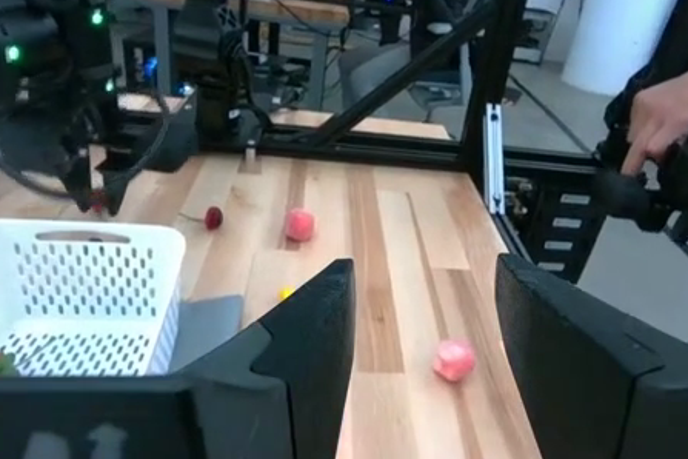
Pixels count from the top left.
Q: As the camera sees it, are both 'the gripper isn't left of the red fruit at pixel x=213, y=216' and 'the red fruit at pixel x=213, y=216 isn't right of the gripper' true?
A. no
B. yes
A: B
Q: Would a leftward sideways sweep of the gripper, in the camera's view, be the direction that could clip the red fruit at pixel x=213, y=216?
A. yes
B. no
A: A
